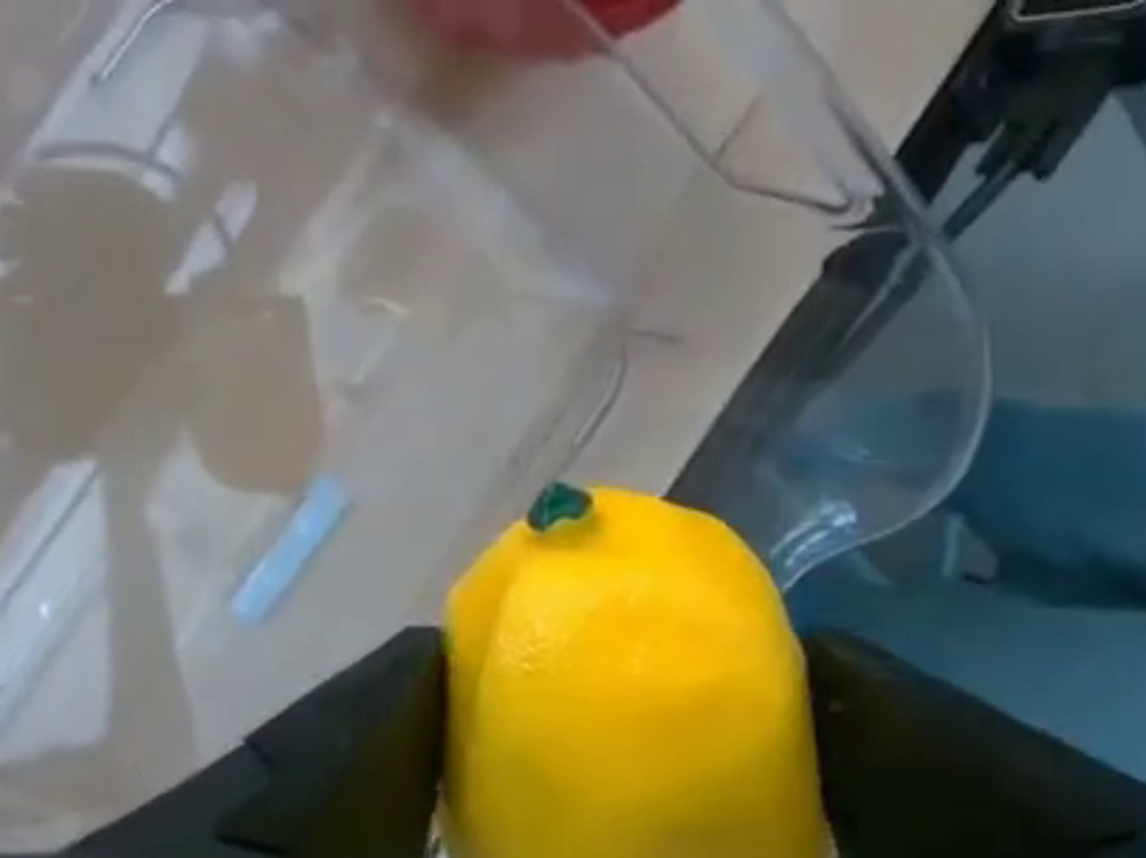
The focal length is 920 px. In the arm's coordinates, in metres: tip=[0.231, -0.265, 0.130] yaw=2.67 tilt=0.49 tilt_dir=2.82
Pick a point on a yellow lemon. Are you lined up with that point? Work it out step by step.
Yellow lemon: pixel (628, 749)
Going straight down, the gripper lands at: (634, 674)
Gap right in the image ~ -0.013 m
Gap up in the image ~ 0.003 m
Image right, in the arm's axes = (cos(yaw), sin(yaw)) = (cos(2.67), sin(2.67)) = (-0.891, 0.454)
Image up, in the arm's axes = (-sin(yaw), cos(yaw)) = (-0.454, -0.891)
Move = gap right * image right + gap up * image up = -0.013 * (-0.891, 0.454) + 0.003 * (-0.454, -0.891) = (0.010, -0.009) m
New position = tip + move = (0.231, -0.265) + (0.010, -0.009) = (0.241, -0.274) m
Distance to move = sqrt(0.010**2 + (-0.009)**2) = 0.013 m
Lined up (within 0.02 m)? 0.013 < 0.02, so yes
